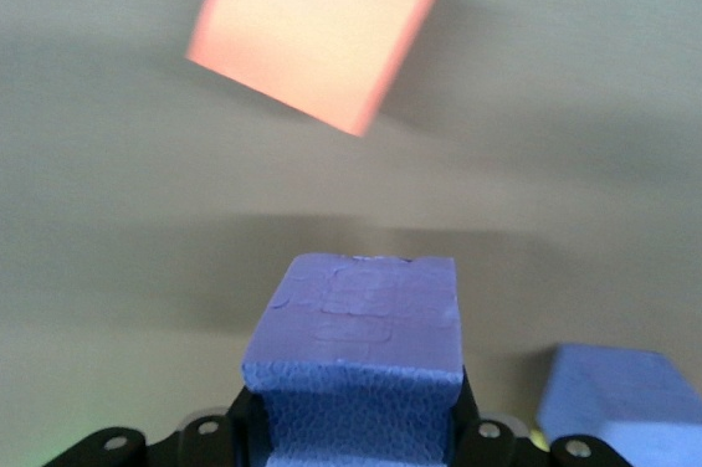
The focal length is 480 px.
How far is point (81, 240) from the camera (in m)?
0.242
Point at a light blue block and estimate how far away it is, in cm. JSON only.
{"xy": [624, 396], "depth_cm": 23.8}
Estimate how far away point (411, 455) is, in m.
0.134
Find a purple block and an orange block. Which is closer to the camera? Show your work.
Purple block: pixel (353, 357), depth ≈ 12.7 cm
Orange block: pixel (317, 5), depth ≈ 15.0 cm
Compare the depths: 12.7 < 15.0
Answer: purple block
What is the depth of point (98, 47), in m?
0.207
